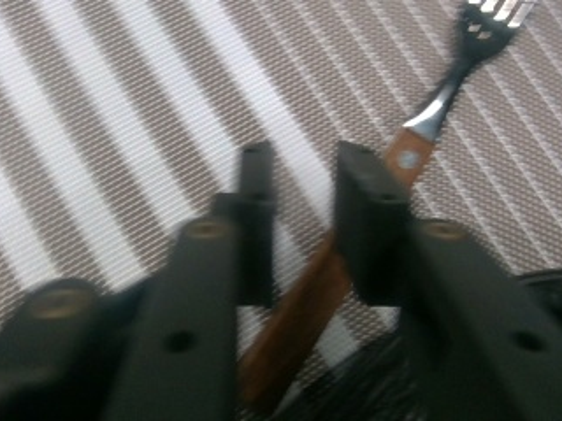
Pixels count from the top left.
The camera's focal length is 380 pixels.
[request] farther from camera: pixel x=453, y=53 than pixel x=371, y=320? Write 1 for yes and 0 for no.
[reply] 1
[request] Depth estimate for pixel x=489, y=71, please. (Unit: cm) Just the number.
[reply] 14.3
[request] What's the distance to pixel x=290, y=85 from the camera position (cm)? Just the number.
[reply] 13.5
